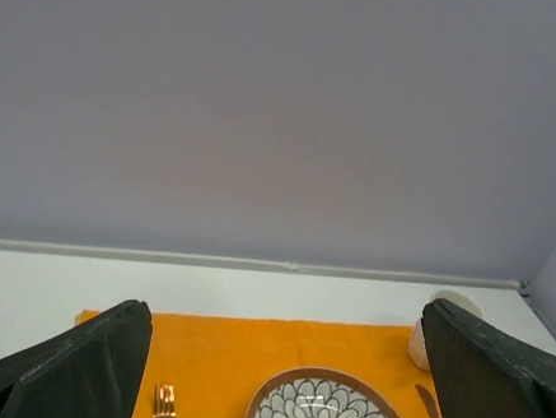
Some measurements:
1. Distance of point (442, 227) relative to point (514, 51)?
Options: 12.3 inches | 89.4 inches | 46.1 inches | 23.8 inches
12.3 inches
2. Is point (132, 250) less than 20 inches from the camera?
Options: Yes | No
No
3. how far away is point (514, 51) from the camera in this shot
Options: 28.0 inches | 17.7 inches
28.0 inches
4. Give the depth of point (442, 227) relative to the camera.
Options: 18.3 inches | 5.1 inches | 34.7 inches | 9.7 inches
34.7 inches
5. what depth is point (547, 286) at
Options: 38.9 inches | 65.0 inches
38.9 inches
6. From where this photo was taken, how far away is point (476, 368)?
Options: 5.6 inches | 4.0 inches
4.0 inches
7. Figure out the depth difference between point (375, 124) and the closer point (50, 23)
Options: 3.4 inches | 6.0 inches
6.0 inches
